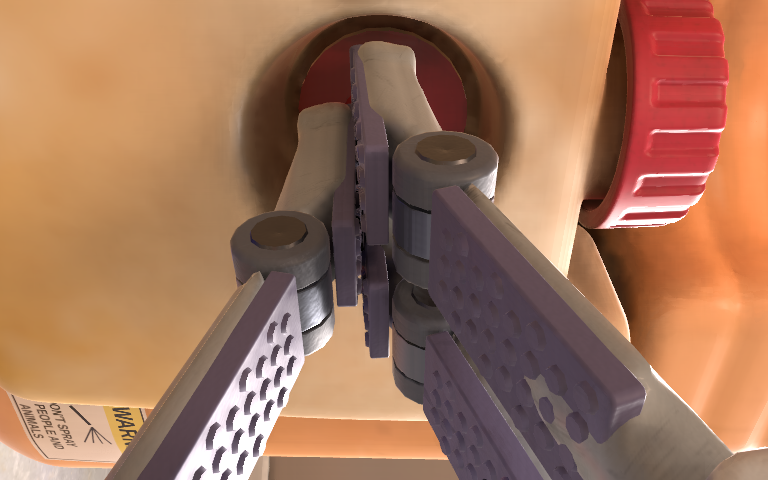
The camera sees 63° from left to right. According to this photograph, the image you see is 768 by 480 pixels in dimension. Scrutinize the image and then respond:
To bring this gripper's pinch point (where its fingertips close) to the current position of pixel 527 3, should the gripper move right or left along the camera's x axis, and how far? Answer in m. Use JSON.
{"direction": "right", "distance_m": 0.034}

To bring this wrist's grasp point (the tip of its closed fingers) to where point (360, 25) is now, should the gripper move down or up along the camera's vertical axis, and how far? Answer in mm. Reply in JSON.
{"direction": "up", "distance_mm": 37}

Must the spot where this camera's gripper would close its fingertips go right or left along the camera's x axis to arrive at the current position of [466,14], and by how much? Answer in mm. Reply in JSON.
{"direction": "right", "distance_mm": 22}

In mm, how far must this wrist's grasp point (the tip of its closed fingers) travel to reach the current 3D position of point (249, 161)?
28

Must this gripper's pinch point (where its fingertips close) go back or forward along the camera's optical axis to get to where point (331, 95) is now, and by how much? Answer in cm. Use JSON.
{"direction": "forward", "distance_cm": 2.1}

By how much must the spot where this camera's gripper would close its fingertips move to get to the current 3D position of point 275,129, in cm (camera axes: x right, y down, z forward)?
(-2.1, -1.3, 2.3)

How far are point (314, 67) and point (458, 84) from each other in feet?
0.11

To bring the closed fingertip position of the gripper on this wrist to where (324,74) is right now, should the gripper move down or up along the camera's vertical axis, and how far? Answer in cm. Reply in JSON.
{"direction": "up", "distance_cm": 2.6}

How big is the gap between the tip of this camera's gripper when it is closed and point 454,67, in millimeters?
41

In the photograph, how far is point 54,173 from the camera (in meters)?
0.13

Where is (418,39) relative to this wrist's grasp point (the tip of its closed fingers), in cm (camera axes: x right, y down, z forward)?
(1.3, -3.2, 1.4)

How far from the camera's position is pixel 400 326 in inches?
3.99

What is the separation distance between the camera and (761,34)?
0.21 meters

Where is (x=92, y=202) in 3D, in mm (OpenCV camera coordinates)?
(-65, -8, 138)

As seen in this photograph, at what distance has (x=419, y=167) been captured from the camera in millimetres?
83

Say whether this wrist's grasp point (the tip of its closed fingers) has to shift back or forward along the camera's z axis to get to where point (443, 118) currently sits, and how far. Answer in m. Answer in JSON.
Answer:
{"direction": "forward", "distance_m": 0.023}

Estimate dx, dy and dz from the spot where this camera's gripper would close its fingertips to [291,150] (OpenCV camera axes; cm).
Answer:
(-1.8, -0.9, 3.1)

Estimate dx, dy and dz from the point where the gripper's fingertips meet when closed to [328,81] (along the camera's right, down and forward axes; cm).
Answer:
(-0.8, -2.4, 1.9)
